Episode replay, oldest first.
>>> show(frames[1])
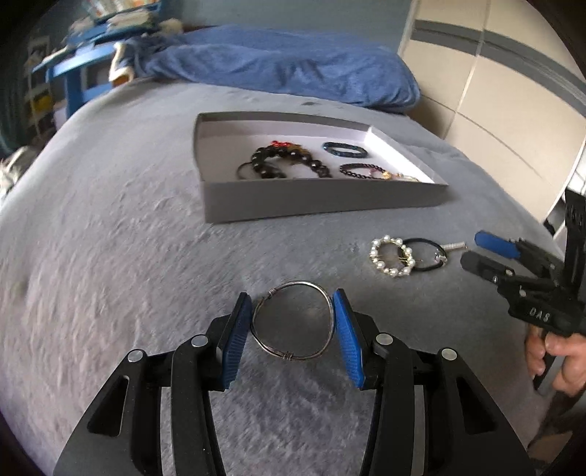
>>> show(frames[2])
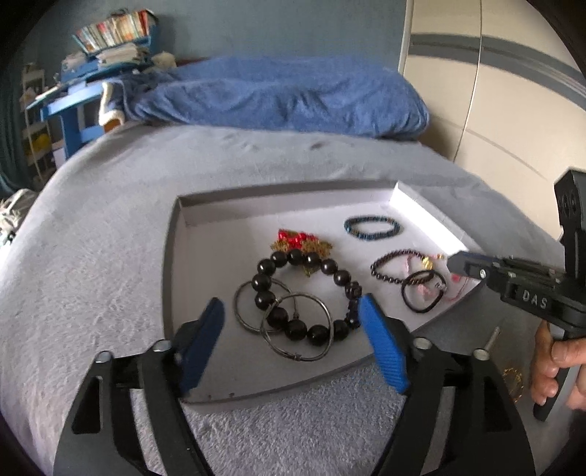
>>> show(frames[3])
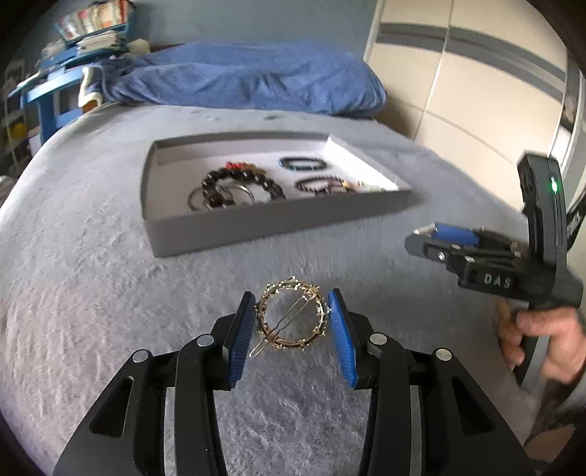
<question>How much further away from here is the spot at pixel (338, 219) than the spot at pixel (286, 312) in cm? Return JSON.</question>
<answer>{"estimate_cm": 9}</answer>
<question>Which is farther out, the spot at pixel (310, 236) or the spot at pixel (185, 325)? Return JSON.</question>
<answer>{"estimate": "spot at pixel (310, 236)"}</answer>
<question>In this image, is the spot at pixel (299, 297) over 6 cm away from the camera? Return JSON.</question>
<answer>{"estimate": true}</answer>
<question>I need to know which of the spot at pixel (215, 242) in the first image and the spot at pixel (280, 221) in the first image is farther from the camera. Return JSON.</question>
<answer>{"estimate": "spot at pixel (280, 221) in the first image"}</answer>
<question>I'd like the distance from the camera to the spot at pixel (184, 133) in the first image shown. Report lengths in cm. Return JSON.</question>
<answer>{"estimate_cm": 27}</answer>
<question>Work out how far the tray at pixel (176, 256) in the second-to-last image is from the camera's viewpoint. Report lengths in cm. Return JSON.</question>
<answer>{"estimate_cm": 16}</answer>
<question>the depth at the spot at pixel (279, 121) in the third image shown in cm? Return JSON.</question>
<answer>{"estimate_cm": 55}</answer>
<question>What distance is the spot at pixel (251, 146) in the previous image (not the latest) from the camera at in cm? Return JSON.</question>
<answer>{"estimate_cm": 46}</answer>
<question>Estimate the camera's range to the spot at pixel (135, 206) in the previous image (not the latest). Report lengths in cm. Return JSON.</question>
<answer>{"estimate_cm": 24}</answer>
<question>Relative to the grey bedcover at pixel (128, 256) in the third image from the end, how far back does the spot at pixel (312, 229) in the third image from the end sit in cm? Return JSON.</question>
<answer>{"estimate_cm": 5}</answer>
